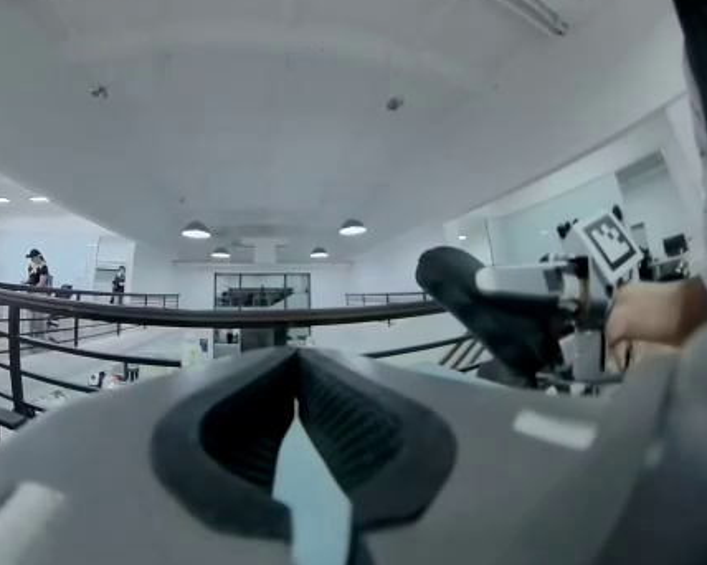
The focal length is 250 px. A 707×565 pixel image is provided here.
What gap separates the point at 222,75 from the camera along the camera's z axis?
2.007 metres

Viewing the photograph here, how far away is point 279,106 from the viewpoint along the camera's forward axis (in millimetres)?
2762

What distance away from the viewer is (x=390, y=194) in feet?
17.671

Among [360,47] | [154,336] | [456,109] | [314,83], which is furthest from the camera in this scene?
[154,336]

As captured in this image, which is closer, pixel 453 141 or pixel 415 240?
pixel 453 141

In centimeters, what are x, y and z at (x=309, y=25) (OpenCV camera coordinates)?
(-28.9, -253.6, 165.1)

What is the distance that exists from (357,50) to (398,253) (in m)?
4.761

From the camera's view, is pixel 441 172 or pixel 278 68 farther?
pixel 441 172

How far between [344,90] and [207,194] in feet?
13.238

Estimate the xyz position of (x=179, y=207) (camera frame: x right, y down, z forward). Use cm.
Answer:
(-444.0, -180.8, 515.5)

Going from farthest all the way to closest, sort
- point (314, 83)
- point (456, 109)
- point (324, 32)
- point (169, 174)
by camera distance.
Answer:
1. point (169, 174)
2. point (456, 109)
3. point (314, 83)
4. point (324, 32)

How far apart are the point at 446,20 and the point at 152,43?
3.218m

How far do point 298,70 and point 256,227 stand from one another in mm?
5603

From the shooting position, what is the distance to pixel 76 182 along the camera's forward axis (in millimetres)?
1913

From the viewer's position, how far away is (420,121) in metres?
3.451

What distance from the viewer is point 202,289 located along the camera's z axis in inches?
266.40

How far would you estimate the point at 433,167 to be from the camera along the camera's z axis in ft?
13.761

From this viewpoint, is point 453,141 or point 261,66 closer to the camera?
point 261,66

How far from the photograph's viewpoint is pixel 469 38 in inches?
78.10

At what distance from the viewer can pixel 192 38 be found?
4.617 ft

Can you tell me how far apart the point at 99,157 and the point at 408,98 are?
4.756 m

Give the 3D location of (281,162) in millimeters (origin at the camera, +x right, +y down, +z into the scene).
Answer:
(-1295, -2240, 4159)

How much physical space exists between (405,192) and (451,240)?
1.330 meters
